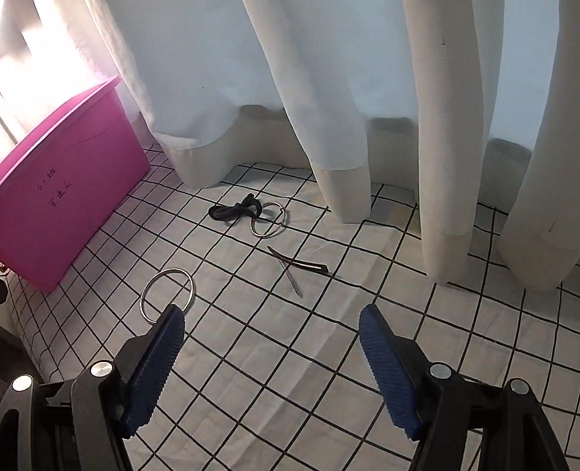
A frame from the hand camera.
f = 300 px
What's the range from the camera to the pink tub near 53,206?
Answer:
0.32m.
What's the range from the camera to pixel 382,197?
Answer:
0.33m.
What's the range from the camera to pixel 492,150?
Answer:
0.23m.
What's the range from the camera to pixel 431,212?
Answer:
0.20m.
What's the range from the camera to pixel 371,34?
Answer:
0.22m.
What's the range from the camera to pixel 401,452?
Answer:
0.17m.
